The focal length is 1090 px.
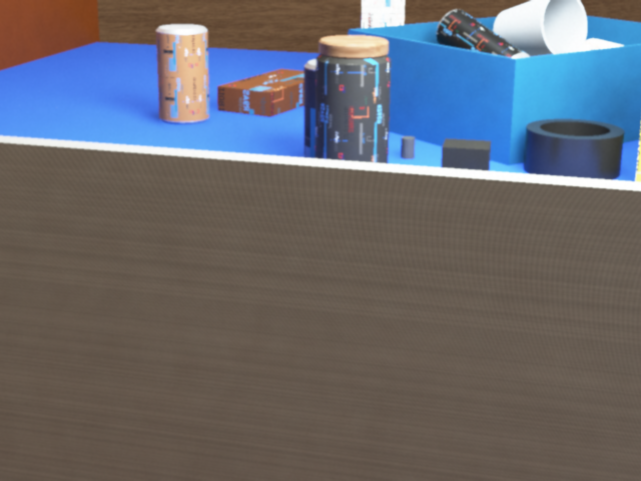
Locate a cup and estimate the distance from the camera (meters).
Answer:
[556,25], 1.477 meters

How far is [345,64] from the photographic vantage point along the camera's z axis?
109.7 cm

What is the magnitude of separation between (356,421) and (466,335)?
0.374ft

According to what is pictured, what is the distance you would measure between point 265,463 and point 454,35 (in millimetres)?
733

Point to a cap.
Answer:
(408, 147)

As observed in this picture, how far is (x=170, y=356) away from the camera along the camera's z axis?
858 mm

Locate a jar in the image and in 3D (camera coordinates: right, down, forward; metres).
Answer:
(353, 99), at (0.033, -0.143, 1.107)

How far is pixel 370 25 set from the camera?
149.8cm

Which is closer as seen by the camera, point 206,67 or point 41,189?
point 41,189

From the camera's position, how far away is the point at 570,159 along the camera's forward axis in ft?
3.781

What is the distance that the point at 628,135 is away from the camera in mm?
1345

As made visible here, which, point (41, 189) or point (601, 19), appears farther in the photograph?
point (601, 19)

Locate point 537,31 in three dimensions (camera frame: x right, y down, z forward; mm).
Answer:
(281, -270, 1405)

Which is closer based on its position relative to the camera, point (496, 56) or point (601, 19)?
point (496, 56)

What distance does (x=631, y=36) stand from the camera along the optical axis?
153.8cm

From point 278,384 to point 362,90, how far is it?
38.0 centimetres

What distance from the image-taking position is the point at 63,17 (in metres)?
1.994

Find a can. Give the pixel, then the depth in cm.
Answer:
(182, 74), 139.3 cm

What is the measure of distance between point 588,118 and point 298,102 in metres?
0.426

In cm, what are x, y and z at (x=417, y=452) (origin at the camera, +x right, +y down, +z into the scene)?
(7.4, 16.1, 82.8)

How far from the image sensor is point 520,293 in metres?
0.769
